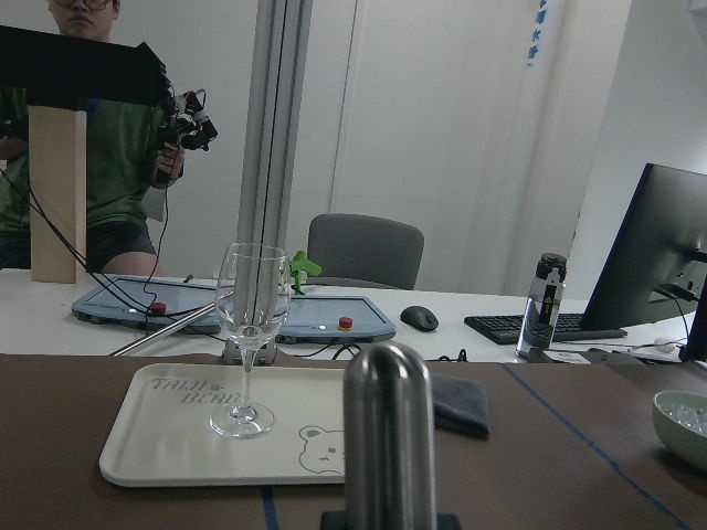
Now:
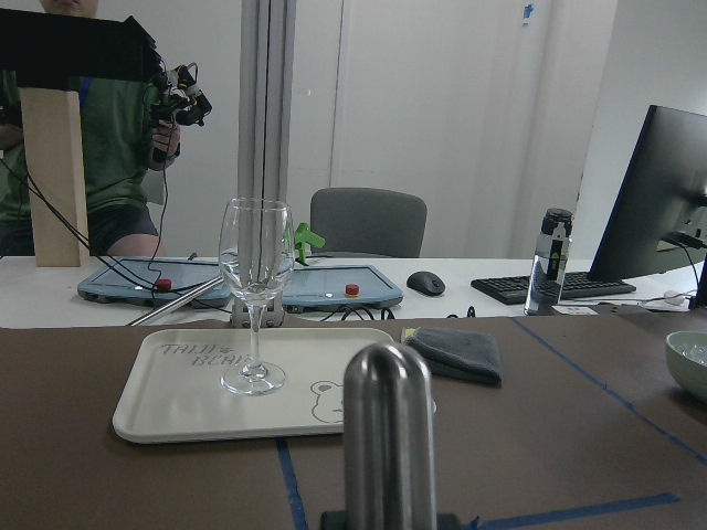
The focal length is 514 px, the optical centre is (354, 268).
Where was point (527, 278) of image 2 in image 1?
[520, 318]
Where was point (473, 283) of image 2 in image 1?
[466, 320]
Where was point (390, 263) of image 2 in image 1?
[385, 295]
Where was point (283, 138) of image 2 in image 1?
[286, 181]
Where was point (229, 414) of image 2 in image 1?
[216, 458]
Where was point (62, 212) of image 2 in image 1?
[61, 230]
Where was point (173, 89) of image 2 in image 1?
[181, 114]
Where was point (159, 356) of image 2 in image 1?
[150, 391]
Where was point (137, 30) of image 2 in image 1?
[149, 56]
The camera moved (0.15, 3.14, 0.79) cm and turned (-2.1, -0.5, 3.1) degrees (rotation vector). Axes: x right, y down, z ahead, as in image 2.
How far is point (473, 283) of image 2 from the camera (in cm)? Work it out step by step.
Same point in image 1: (466, 320)
Lens distortion: small
With the camera's turn undone = (466, 320) rotated by (2.1, 0.5, -3.1) degrees = (473, 295)
Shift in y = 295 - 283 = 12 px
Pixels from centre = 295 - 268 = 27 px
Depth = (focal length × move down - pixels from centre × move ahead) / shift = (514 × 3.14 - 27 × 0.79) / 12 = (1613.96 - 21.33) / 12 = 1592.63 / 12 = 132.7 cm
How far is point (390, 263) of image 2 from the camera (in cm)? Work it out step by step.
Same point in image 1: (385, 295)
Lens distortion: small
With the camera's turn undone = (385, 295) rotated by (2.1, 0.5, -3.1) degrees = (390, 274)
Shift in y = 274 - 263 = 11 px
Pixels from centre = 274 - 268 = 6 px
Depth = (focal length × move down - pixels from centre × move ahead) / shift = (514 × 3.14 - 6 × 0.79) / 11 = (1613.96 - 4.74) / 11 = 1609.22 / 11 = 146.3 cm
